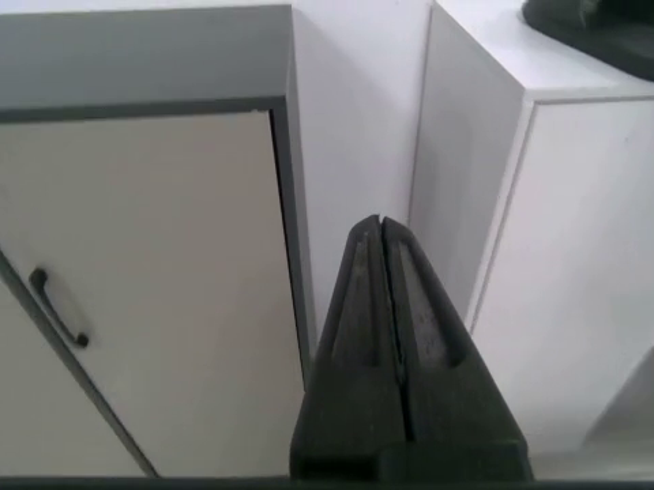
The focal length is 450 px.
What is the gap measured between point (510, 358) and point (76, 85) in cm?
49.7

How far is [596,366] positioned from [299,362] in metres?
0.363

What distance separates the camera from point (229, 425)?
1.815 ft

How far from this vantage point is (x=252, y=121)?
0.976ft

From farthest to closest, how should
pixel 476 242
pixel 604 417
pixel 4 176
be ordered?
1. pixel 604 417
2. pixel 476 242
3. pixel 4 176

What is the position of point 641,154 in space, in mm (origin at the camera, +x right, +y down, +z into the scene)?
(240, -69, 329)

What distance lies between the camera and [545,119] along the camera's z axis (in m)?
0.308

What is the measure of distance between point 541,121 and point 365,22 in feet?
0.922

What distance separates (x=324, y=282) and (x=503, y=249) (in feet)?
1.373

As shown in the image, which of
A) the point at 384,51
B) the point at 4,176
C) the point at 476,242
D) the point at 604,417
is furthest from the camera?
the point at 604,417

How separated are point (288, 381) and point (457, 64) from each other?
1.239 ft

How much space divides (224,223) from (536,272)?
285 mm

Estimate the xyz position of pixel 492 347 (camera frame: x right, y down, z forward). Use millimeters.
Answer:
(184, 114, 483)

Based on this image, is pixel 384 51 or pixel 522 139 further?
pixel 384 51

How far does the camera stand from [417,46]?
1.725 feet

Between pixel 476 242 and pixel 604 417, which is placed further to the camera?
pixel 604 417

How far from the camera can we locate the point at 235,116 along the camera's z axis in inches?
11.67

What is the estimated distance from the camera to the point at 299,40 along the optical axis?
1.702ft

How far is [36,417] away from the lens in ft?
1.674

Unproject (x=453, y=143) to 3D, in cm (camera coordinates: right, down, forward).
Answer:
(13.0, -10.5, 45.5)

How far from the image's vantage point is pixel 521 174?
0.334 metres

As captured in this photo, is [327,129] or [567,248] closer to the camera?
[567,248]

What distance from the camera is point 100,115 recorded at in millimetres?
309
